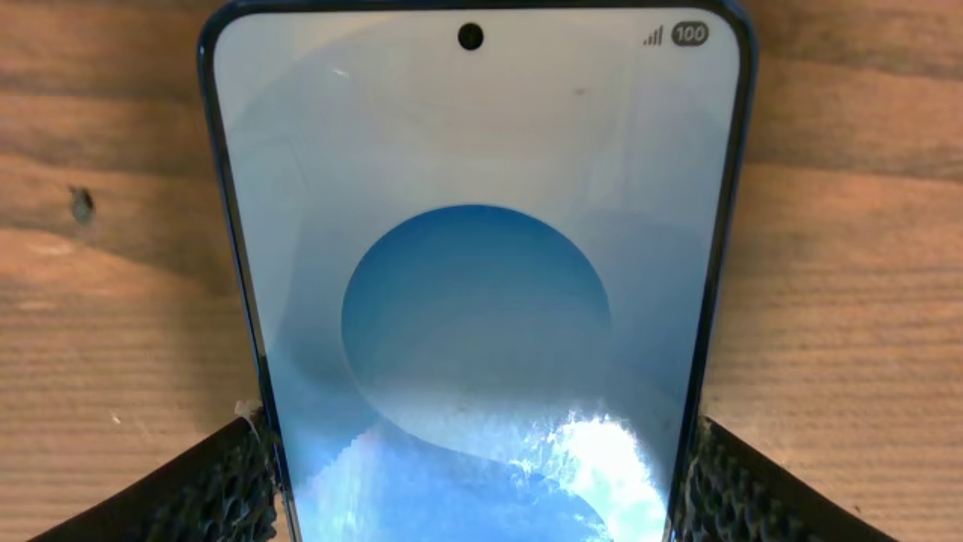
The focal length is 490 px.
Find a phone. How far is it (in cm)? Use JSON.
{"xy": [479, 149], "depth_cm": 7.1}
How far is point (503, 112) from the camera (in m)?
0.069
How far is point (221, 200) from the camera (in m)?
0.080
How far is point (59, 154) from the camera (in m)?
0.078
